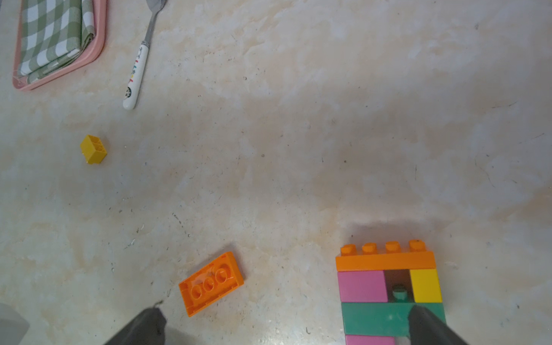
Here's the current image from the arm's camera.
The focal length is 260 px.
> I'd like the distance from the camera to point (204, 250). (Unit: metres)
0.268 metres.
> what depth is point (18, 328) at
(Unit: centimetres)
14.1 centimetres.
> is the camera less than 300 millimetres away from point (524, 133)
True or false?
True.
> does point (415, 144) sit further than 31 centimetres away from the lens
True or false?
False.
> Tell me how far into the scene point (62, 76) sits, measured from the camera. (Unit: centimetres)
41.8 centimetres.
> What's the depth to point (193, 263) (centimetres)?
27.1 centimetres.
